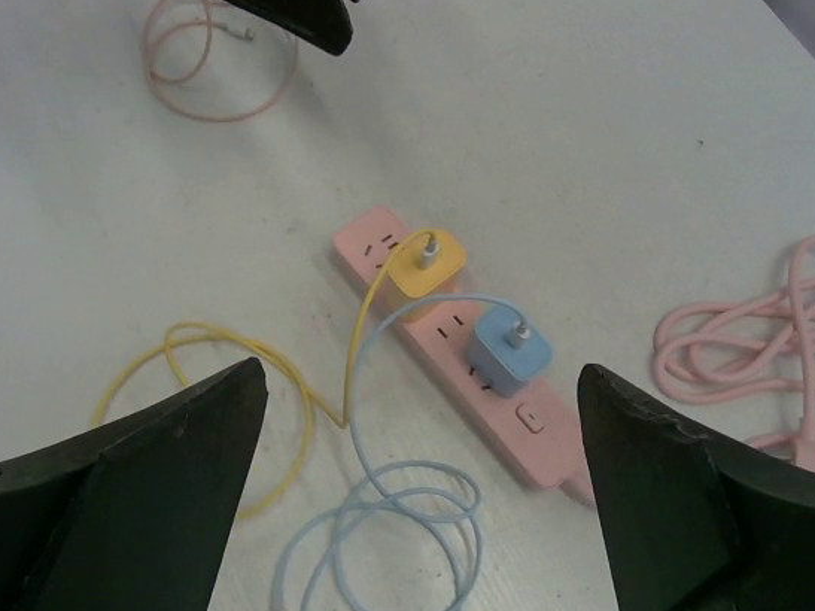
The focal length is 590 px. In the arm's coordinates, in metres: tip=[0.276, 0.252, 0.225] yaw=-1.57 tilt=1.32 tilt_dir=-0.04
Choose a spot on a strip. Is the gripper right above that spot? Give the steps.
Strip: pixel (541, 435)
Going straight down, the gripper lands at: (373, 487)
Error right in the image ≈ 0.093 m
Error up in the image ≈ 0.029 m
Image right, in the arm's axes = (cos(yaw), sin(yaw)) = (cos(-1.57), sin(-1.57)) = (0.001, -1.000)
Image up, in the arm's axes = (-sin(yaw), cos(yaw)) = (1.000, 0.001)
Move = error right × image right + error up × image up = 0.093 × (0.001, -1.000) + 0.029 × (1.000, 0.001) = (0.029, -0.093) m
Target = tip + move = (0.276, 0.252) + (0.029, -0.093) = (0.305, 0.159) m
Length of the move = √(0.029² + (-0.093)²) = 0.097 m
Lined up (within 0.02 m)? 0.097 ≥ 0.02, so no
